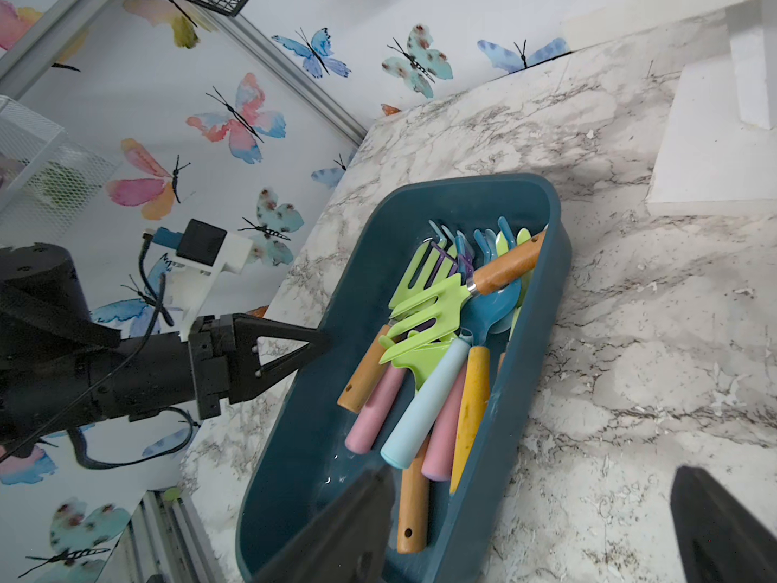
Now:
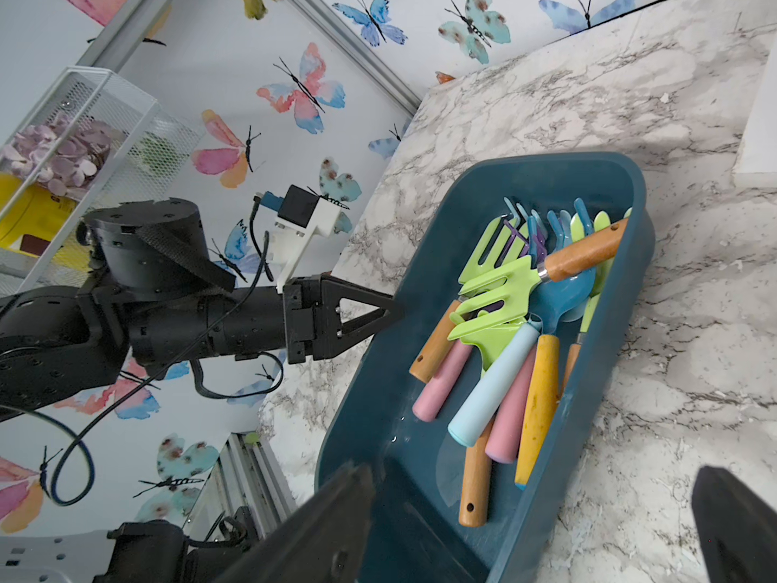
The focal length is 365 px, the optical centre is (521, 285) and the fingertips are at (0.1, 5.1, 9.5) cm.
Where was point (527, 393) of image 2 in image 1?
[459, 405]
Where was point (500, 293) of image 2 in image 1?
[431, 312]
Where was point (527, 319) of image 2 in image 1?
[458, 334]
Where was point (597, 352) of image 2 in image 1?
[520, 358]
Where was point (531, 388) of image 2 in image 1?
[463, 399]
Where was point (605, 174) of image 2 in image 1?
[525, 194]
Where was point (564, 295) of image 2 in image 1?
[493, 308]
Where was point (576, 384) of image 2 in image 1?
[500, 386]
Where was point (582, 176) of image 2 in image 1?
[503, 196]
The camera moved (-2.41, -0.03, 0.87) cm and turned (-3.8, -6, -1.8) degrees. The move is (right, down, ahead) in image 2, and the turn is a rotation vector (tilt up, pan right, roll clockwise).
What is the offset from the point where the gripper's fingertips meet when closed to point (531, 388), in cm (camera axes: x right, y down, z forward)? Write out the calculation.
In image 1: (463, 399)
Lens distortion: small
Corrected for the turn = (463, 399) rotated by (3.8, 6, 1.8) degrees = (499, 371)
Shift in x = 499 - 531 = -32 px
Pixels from centre = 499 - 521 = -22 px
Depth = (focal length * move right - pixels from centre * move ahead) / shift = (365 * (-2.41) - (-22) * 0.87) / (-32) = (-879.65 - (-19.14)) / (-32) = -860.51 / (-32) = 26.9 cm
Right of the camera ≈ 0.7 cm
Down from the camera ≈ 7.1 cm
From the fingertips = (right, down, depth) - fingertips = (0.7, 7.1, 26.9) - (0.1, 5.1, 9.5) = (0.6, 2.0, 17.4) cm
Between the fingers? no
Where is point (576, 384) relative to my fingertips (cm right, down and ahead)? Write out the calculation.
In image 1: (500, 386)
Lens distortion: small
Corrected for the turn = (500, 386) rotated by (3.8, 6, 1.8) degrees = (536, 360)
Shift in x = 536 - 576 = -40 px
Pixels from centre = 536 - 521 = 15 px
Depth = (focal length * move right - pixels from centre * move ahead) / shift = (365 * (-2.41) - 15 * 0.87) / (-40) = (-879.65 - 13.05) / (-40) = -892.7 / (-40) = 22.3 cm
Right of the camera ≈ 3.3 cm
Down from the camera ≈ 5.7 cm
From the fingertips = (right, down, depth) - fingertips = (3.3, 5.7, 22.3) - (0.1, 5.1, 9.5) = (3.2, 0.6, 12.8) cm
Between the fingers? no
